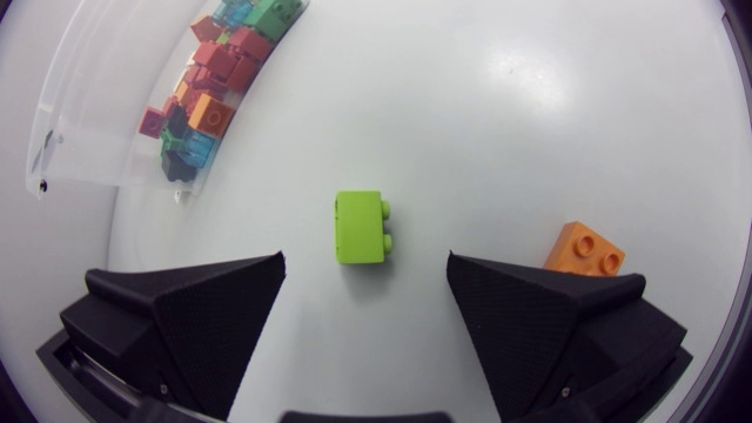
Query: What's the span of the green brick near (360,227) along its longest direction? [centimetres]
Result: My estimate is 3.2 centimetres.
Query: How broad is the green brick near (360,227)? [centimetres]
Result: Just about 2.1 centimetres.
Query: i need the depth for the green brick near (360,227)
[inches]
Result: The camera is 4.4 inches from the green brick near (360,227).
